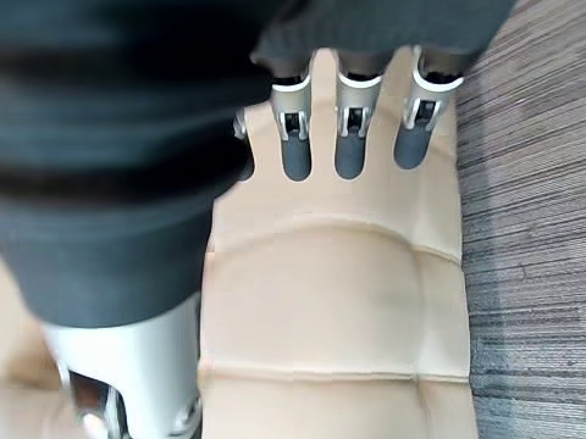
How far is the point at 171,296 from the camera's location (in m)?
0.062

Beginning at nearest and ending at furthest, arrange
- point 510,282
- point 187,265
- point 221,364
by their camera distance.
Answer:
point 187,265
point 221,364
point 510,282

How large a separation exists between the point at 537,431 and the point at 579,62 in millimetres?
552

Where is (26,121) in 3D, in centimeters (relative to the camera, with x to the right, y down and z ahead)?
(-3.0, -1.1, 4.4)

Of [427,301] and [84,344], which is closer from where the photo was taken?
[84,344]

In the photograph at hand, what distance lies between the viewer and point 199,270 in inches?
2.66

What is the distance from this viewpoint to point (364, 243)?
0.486m

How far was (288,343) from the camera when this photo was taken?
41.7 cm

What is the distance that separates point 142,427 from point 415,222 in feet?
1.871

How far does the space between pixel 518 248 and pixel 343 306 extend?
33.8 centimetres

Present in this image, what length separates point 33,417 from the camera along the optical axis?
2.262 ft

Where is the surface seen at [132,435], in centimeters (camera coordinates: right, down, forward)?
(-3.0, 4.1, 6.9)

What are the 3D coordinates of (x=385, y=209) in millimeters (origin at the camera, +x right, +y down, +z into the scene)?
(127, -13, 538)

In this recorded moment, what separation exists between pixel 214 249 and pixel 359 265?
196mm

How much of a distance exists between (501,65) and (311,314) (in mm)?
589

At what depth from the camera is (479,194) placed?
2.224ft

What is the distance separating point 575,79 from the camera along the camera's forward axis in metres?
0.628

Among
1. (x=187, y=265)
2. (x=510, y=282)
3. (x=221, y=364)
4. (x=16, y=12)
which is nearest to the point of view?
(x=16, y=12)

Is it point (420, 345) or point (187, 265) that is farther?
point (420, 345)

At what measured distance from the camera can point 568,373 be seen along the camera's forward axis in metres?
0.530

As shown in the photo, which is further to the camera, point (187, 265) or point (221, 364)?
point (221, 364)

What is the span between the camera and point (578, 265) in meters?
0.555

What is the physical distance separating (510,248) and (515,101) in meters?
0.252
